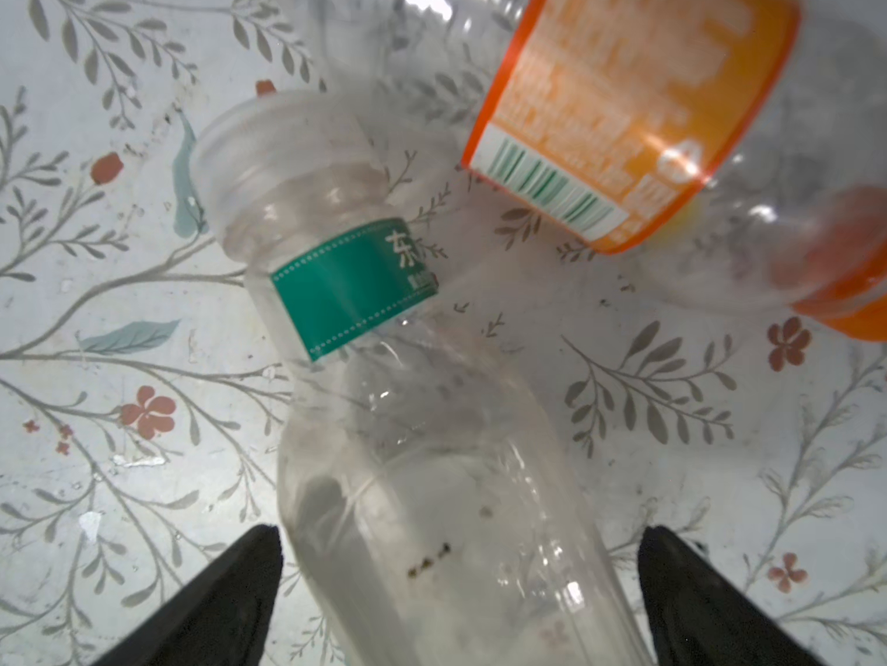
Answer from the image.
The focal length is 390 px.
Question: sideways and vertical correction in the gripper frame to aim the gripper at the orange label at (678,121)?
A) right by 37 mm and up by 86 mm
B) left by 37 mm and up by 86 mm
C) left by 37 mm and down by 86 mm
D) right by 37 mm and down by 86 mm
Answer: A)

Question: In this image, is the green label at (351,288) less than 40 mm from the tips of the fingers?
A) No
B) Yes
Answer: A)

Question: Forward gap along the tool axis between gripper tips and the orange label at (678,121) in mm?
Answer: 10 mm

